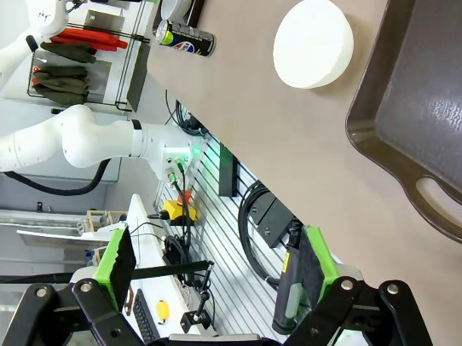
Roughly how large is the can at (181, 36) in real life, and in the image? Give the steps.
True size: about 12.2 cm
Edges: (157, 30), (214, 46)
Apparent size = sqrt((214 - 157)^2 + (46 - 30)^2) = 59 px
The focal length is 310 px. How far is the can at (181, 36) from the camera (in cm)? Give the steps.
Distance from the camera = focal length * true size / apparent size = 310 * 12.2 / 59 = 64.1 cm
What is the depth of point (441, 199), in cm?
22.8
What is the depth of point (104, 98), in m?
3.886
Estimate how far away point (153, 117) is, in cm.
319.8
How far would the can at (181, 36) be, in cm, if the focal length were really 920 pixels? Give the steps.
Distance from the camera = focal length * true size / apparent size = 920 * 12.2 / 59 = 190.2 cm
